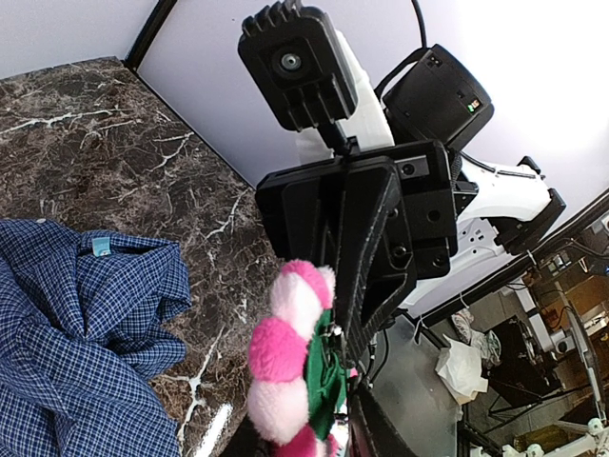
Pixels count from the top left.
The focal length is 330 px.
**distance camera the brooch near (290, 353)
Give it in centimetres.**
7.1cm

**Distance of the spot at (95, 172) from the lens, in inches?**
17.3in

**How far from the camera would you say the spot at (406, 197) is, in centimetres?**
15.1cm

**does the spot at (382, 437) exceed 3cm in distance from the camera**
yep

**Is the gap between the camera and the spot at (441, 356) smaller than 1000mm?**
yep

